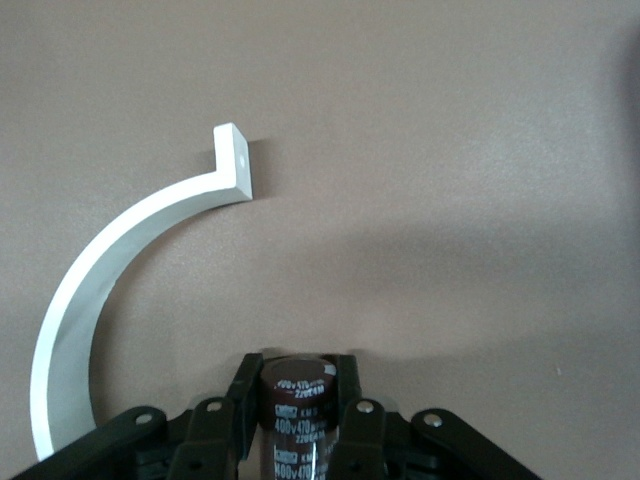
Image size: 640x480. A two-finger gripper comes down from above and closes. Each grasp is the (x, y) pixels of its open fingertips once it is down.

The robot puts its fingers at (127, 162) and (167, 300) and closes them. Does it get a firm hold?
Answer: Yes

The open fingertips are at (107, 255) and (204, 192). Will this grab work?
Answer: No

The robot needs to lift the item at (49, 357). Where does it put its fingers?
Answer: [[88, 233], [150, 278]]

